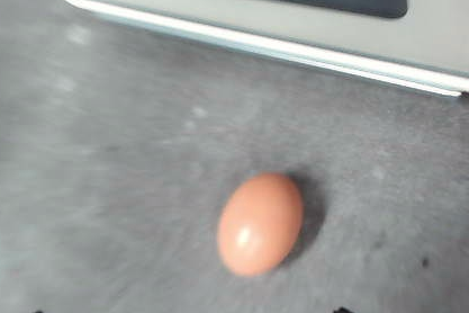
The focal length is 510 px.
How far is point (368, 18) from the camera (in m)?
0.248
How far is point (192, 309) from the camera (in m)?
0.301
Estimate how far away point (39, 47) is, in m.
0.430
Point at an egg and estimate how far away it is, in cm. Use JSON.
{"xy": [262, 216], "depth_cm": 26.6}
